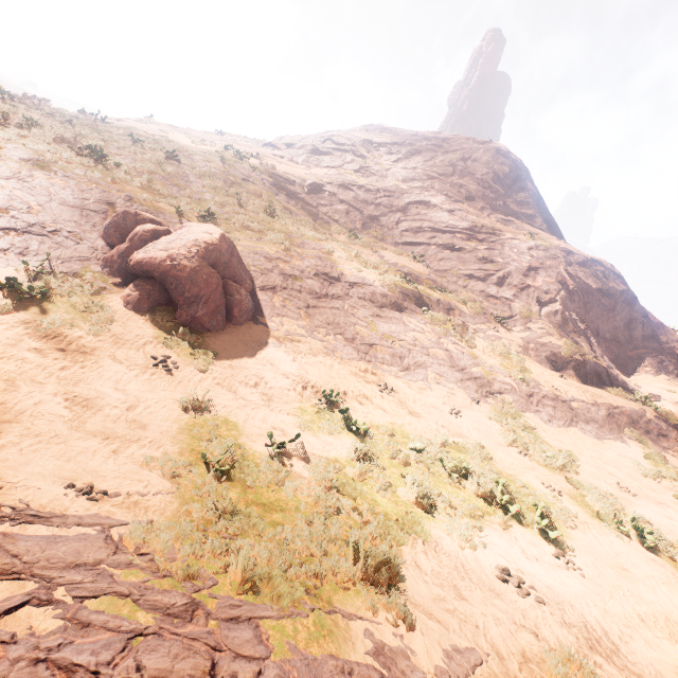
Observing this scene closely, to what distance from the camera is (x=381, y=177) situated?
31.8m

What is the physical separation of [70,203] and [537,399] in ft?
64.4

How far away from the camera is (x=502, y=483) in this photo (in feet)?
26.3

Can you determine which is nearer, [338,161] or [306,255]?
[306,255]

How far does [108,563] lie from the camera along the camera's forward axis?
3092 millimetres

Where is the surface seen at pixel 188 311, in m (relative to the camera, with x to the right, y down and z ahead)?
(-4.57, -0.82, 10.27)

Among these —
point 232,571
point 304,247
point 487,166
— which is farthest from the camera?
point 487,166

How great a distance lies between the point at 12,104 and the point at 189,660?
24367 mm

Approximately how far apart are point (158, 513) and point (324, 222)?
72.3 feet

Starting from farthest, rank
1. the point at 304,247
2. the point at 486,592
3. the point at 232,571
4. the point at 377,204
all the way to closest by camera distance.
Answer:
the point at 377,204 → the point at 304,247 → the point at 486,592 → the point at 232,571

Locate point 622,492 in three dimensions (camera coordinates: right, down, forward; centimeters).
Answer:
(901, 486, 1077)

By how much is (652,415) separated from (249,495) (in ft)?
66.8

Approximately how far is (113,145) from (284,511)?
20357 millimetres

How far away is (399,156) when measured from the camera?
3775 cm

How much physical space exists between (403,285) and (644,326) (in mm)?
23422

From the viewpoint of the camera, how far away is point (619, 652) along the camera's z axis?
4.88 meters

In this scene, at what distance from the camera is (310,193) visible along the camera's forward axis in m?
25.7

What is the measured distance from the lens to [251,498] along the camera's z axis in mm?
5348

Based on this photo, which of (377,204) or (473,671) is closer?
(473,671)

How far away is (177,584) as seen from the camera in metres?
3.04

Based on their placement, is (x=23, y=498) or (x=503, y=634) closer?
(x=23, y=498)

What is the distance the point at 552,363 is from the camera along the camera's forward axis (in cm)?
1778

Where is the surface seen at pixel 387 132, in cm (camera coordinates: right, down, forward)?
(727, -3109, 5116)
